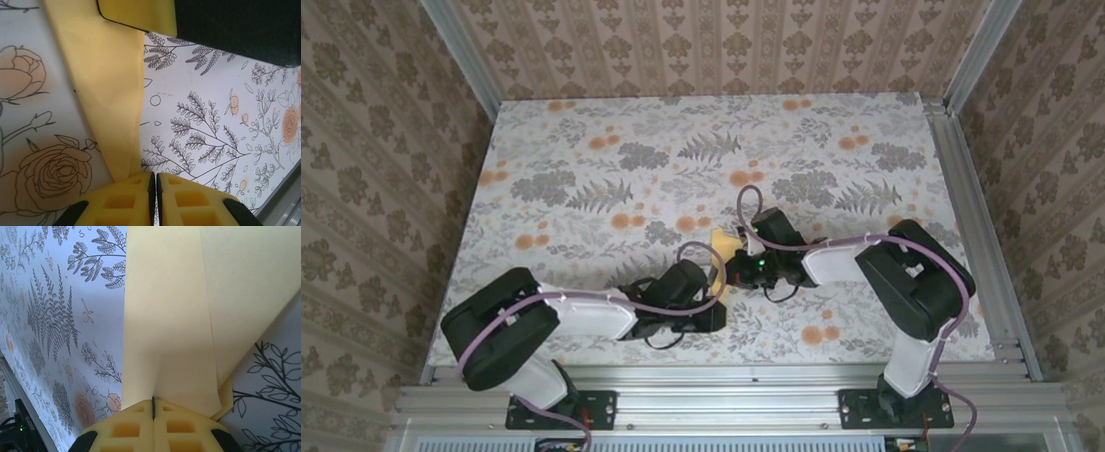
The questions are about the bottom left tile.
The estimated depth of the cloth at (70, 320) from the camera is 153 millimeters.
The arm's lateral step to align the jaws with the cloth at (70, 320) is 68 millimeters left.
